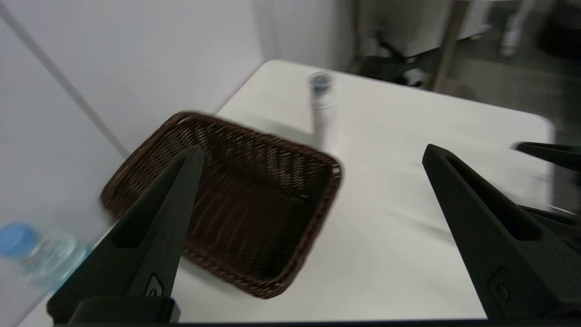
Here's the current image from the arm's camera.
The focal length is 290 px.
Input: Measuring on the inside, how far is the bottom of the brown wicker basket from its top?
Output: ~9.7 cm
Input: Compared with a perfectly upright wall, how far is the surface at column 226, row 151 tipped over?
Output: ~12 degrees
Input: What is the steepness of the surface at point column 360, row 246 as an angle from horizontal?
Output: ~0 degrees
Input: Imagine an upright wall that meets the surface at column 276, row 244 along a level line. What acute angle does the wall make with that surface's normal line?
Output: ~1 degree
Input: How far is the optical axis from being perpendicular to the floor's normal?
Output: ~50 degrees
